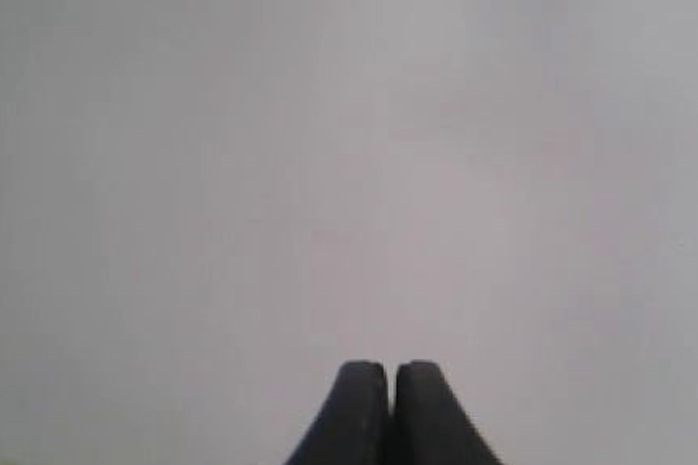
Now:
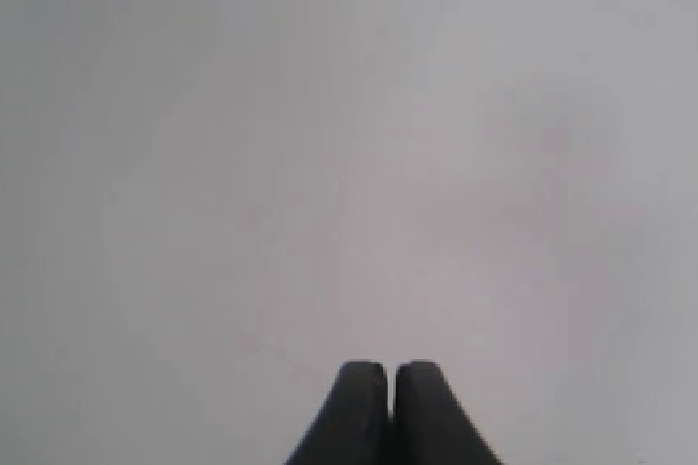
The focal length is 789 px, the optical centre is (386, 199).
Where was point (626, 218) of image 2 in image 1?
out of view
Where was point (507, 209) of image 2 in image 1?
[496, 2]
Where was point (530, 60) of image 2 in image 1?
out of view
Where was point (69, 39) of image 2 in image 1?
out of view
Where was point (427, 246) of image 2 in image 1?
[416, 67]
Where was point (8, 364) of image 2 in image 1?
[19, 293]
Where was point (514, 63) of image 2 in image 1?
out of view
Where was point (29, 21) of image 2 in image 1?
out of view
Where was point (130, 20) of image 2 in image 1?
out of view
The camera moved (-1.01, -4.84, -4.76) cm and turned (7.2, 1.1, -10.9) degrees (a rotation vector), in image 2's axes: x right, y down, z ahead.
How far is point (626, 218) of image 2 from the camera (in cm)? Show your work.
In image 1: out of view, so can't triangulate
Estimated depth ~ 47.7 cm
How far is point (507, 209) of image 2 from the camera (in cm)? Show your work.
In image 1: (496, 2)
Lens distortion: small
Corrected for the turn = (496, 2) rotated by (-7.2, -1.1, 10.9) degrees = (504, 127)
Parallax in y = 127 - 209 = -82 px
Pixels from centre = 127 - 199 = -72 px
Depth = (focal length * move down - pixels from centre * move ahead) / parallax = (789 * (-4.84) - (-72) * (-4.76)) / (-82) = (-3818.76 - 342.72) / (-82) = -4161.48 / (-82) = 50.7 cm
